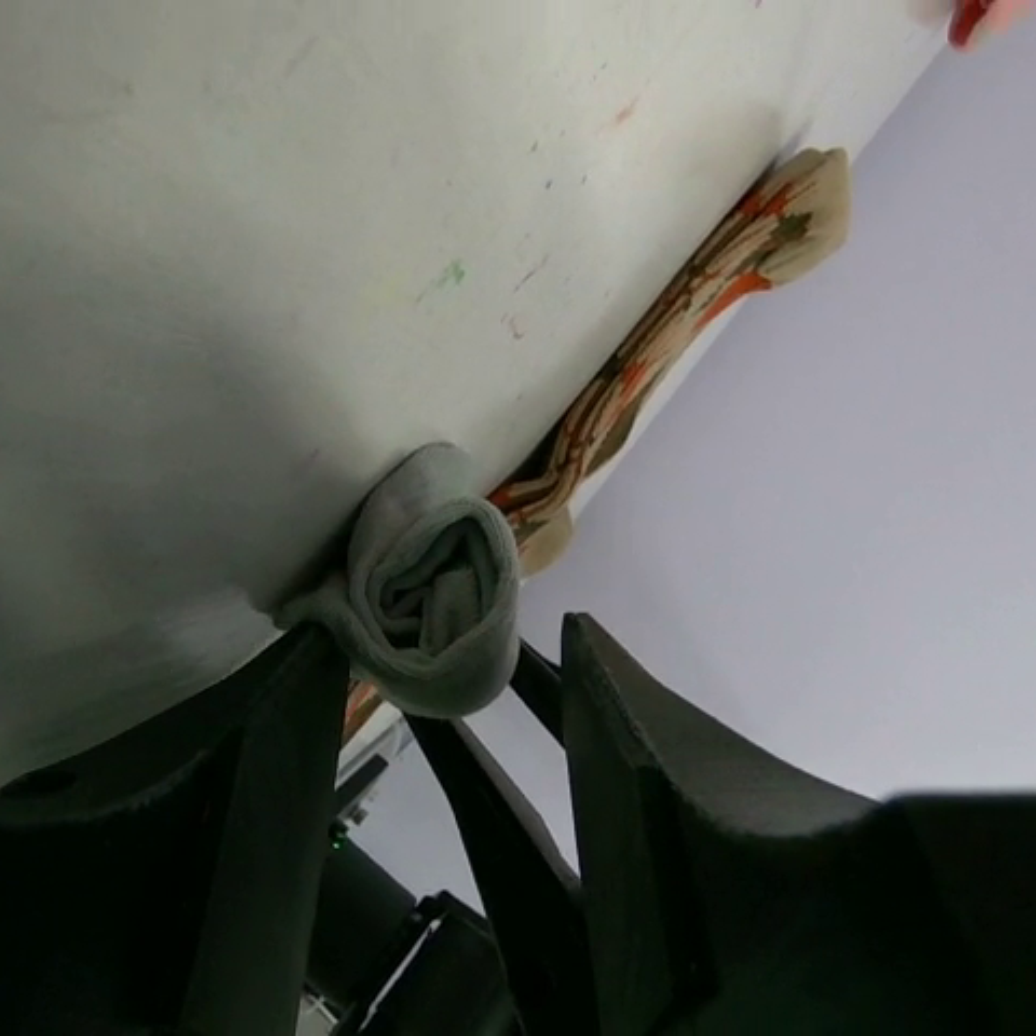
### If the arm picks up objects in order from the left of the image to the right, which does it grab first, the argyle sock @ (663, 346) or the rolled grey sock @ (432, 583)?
the rolled grey sock

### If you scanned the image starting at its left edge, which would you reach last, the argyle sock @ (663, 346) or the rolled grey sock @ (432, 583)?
the argyle sock

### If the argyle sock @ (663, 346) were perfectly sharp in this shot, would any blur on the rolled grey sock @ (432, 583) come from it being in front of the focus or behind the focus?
in front of the focus

